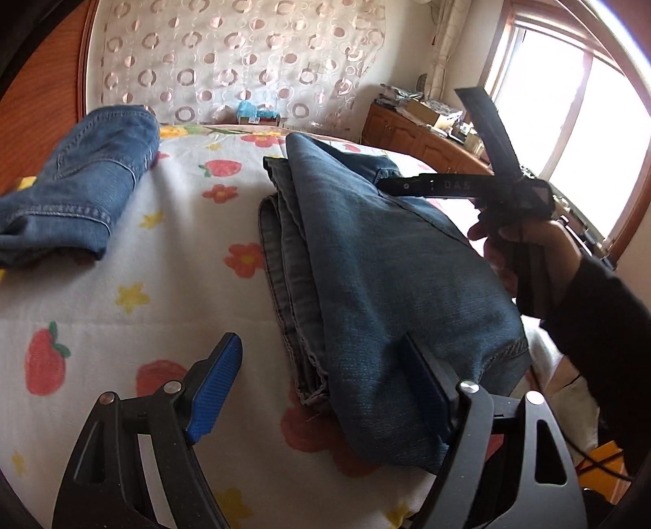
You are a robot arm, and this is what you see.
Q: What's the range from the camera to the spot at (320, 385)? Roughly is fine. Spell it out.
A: Four inches
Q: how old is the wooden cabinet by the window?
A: Can't tell from a photo
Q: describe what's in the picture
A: A wrist-camera view of black gripper jaws over folded denim on a bed with a strawberry-and-flower print cover, with a hand holding another black device on the right and a wooden cabinet by a bright window behind.
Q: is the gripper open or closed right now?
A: Open, jaws wide apart
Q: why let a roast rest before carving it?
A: Resting helps the meat hold on to its juices when you cut it.
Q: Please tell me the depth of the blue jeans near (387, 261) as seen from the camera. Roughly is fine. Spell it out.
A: Six inches
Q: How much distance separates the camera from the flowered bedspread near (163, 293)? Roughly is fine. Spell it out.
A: Five inches
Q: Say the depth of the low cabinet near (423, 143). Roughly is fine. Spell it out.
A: Fifty-six inches
